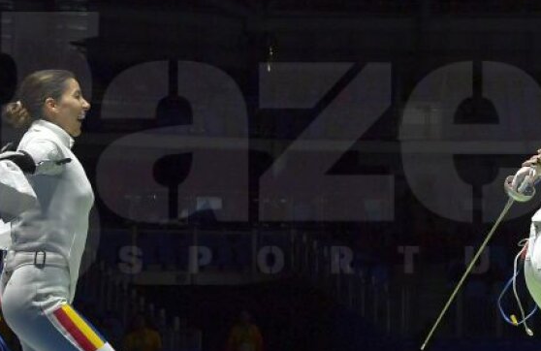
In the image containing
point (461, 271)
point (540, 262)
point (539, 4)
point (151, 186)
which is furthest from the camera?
point (539, 4)

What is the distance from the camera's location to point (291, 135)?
2053cm

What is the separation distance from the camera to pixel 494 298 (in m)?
14.9

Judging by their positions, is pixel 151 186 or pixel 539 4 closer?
pixel 151 186

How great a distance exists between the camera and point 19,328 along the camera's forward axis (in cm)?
525

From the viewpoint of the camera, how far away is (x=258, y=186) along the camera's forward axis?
19518 millimetres

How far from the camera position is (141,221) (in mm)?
17713

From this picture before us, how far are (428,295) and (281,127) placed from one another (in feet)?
14.6

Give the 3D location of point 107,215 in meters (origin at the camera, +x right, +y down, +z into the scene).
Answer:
(-2.15, 0.53, 18.17)

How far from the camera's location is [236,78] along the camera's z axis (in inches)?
827

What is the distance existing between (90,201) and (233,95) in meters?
15.1

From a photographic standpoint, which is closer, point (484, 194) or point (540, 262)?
point (540, 262)

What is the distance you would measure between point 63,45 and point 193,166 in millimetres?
2446

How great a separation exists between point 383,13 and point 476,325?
8718 millimetres

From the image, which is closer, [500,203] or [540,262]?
[540,262]

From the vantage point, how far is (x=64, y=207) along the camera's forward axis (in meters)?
5.35

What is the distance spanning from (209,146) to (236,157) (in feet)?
1.93

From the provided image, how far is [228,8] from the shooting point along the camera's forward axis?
21457 millimetres

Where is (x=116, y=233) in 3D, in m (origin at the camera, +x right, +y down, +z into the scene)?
(-1.85, 0.70, 16.66)

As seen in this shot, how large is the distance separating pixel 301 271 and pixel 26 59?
4.65m

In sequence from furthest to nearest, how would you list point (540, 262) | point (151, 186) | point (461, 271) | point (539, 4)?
point (539, 4)
point (151, 186)
point (461, 271)
point (540, 262)

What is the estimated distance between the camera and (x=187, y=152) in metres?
19.5

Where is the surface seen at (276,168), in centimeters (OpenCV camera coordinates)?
(9, -10, 1947)
